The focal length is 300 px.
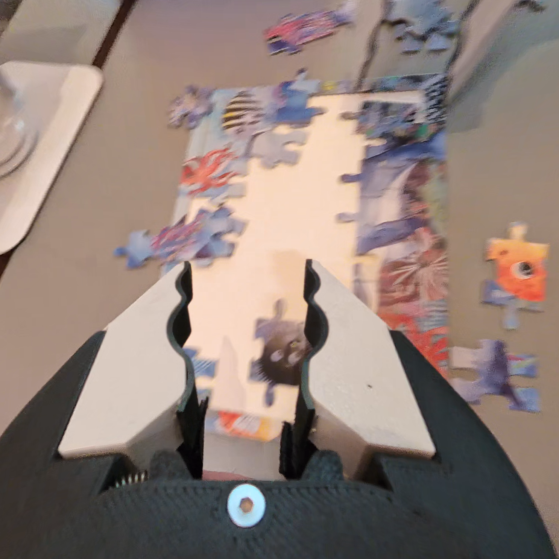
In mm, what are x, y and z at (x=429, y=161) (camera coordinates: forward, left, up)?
(255, -114, 90)

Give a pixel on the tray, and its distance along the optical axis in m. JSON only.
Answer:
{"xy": [294, 188], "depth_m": 0.261}

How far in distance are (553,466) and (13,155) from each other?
511 millimetres

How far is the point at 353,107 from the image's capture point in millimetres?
280

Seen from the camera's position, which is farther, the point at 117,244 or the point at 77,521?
the point at 117,244

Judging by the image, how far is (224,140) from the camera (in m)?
0.28

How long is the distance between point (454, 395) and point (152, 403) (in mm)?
71

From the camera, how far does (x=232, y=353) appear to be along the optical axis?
22.3 centimetres

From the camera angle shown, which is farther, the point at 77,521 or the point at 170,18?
the point at 170,18

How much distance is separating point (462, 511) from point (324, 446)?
0.03 m

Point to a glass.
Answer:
(5, 153)

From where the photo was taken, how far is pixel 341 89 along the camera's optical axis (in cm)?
28.5

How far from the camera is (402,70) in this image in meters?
0.29

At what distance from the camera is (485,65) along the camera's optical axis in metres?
0.28

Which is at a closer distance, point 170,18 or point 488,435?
point 488,435

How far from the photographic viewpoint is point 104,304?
245 millimetres

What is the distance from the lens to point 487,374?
20.4 centimetres

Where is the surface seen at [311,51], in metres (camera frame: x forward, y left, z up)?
(0.305, -0.027, 0.214)

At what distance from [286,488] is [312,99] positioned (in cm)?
30.9
